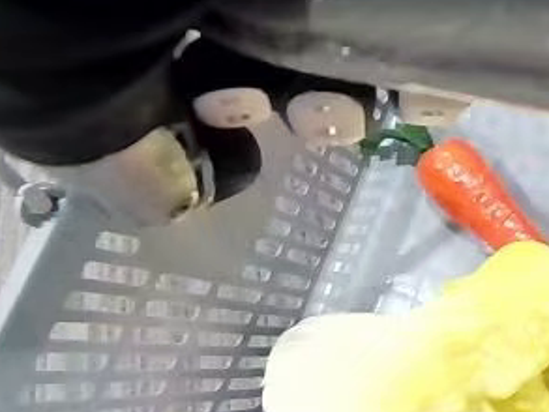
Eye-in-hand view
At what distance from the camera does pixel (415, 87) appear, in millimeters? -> 64 mm
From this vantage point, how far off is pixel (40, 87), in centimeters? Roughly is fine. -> 7 cm
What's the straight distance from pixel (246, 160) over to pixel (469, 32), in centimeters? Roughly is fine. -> 6 cm
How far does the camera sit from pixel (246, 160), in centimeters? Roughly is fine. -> 11 cm
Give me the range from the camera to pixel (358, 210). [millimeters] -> 364 mm
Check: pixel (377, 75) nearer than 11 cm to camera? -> yes
